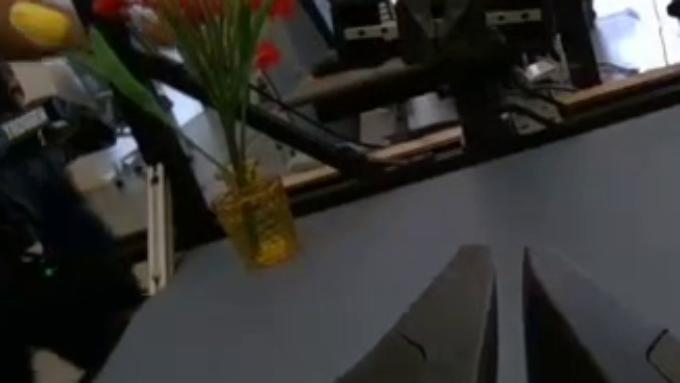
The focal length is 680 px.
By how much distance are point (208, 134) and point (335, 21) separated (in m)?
0.225

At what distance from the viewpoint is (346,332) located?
514 mm

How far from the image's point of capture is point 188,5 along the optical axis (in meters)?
0.682

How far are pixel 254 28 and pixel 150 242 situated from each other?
0.847 feet

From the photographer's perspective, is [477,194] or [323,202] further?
[323,202]

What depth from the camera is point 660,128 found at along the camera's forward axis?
648mm

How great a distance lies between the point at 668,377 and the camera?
61 millimetres

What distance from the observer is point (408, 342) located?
72mm

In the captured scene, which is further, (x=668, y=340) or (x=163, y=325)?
(x=163, y=325)

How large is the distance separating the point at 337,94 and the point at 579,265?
0.269 meters

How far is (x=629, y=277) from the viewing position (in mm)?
432

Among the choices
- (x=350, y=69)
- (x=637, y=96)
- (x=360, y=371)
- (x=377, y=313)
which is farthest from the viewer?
(x=637, y=96)

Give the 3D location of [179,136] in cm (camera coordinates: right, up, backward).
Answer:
(-17.5, 6.3, -79.1)

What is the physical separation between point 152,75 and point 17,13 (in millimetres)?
171

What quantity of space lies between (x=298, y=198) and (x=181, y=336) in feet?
0.809

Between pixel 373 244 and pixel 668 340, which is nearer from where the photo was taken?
pixel 668 340

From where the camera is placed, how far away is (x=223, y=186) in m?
0.715

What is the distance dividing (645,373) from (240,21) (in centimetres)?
66.7

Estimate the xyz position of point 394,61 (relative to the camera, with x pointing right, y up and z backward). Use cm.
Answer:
(4.9, 11.6, -59.7)

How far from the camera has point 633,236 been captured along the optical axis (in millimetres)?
476

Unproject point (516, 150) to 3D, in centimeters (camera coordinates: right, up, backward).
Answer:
(19.8, 4.5, -73.8)

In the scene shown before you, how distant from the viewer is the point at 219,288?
692mm

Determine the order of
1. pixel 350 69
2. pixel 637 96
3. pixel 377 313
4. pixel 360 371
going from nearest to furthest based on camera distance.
pixel 360 371 → pixel 377 313 → pixel 350 69 → pixel 637 96
